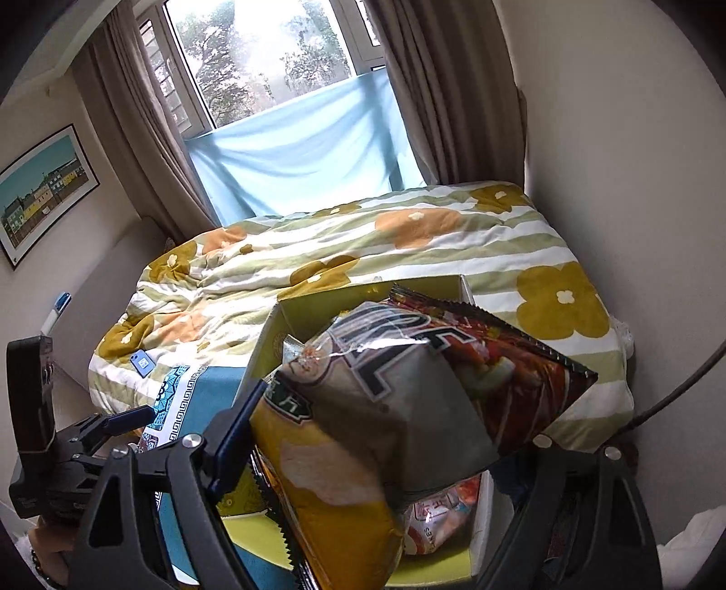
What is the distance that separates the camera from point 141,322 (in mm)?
904

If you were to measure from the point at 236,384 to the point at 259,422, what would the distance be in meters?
0.431

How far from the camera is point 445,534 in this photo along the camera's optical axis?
0.463 feet

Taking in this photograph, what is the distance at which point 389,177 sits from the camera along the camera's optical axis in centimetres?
134.9

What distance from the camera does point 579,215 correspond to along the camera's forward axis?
0.725 m

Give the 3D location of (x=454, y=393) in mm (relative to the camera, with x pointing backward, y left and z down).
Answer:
(-70, -24, 23)

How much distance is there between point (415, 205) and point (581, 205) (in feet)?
2.093

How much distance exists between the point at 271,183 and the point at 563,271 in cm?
141.8

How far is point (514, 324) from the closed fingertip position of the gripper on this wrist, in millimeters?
553

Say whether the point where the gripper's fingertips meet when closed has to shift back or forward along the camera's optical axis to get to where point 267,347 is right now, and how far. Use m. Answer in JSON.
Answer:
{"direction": "forward", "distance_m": 0.193}

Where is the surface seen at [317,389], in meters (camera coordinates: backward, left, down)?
(-0.076, 0.013, 0.023)

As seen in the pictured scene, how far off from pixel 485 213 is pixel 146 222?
1.788m

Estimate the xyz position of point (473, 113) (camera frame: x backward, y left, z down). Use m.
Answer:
(-0.979, -0.500, -0.899)

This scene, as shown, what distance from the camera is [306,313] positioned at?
362mm

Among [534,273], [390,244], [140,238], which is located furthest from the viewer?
[140,238]

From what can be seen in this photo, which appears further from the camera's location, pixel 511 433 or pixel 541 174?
pixel 541 174

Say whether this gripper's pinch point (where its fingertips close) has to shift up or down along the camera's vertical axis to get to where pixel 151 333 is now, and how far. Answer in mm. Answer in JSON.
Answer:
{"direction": "down", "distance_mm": 63}

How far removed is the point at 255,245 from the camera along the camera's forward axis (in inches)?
43.61

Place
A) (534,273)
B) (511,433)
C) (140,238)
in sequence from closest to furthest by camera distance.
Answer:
(511,433) → (534,273) → (140,238)

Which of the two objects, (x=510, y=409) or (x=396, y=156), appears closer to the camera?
(x=510, y=409)

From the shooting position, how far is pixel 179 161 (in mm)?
1097

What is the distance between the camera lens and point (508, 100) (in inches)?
34.84

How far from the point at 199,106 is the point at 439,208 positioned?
139.3 cm

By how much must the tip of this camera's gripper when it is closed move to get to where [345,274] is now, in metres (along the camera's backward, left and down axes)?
(-0.709, 0.057, -0.140)

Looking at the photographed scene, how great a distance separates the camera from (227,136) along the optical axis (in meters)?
1.160

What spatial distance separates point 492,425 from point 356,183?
4.815ft

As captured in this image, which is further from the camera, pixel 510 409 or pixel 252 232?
pixel 252 232
